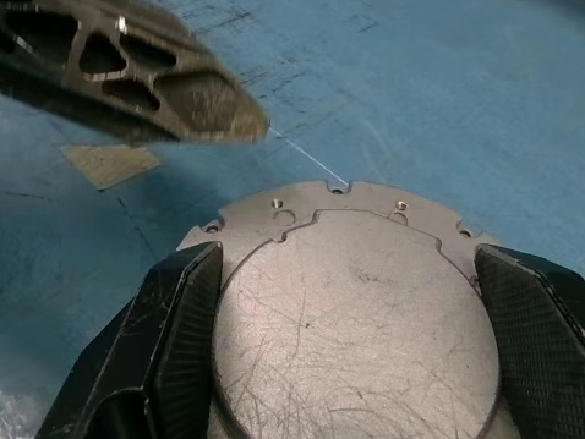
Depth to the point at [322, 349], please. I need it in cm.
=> It's 8.8 centimetres away.
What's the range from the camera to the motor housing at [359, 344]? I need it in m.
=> About 0.088 metres.
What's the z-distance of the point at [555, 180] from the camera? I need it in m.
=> 0.196 metres, roughly.
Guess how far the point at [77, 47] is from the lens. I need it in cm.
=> Its depth is about 8.8 centimetres.
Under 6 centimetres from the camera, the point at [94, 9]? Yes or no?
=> No.
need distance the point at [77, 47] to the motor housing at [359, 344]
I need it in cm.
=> Estimated: 7.5 centimetres.
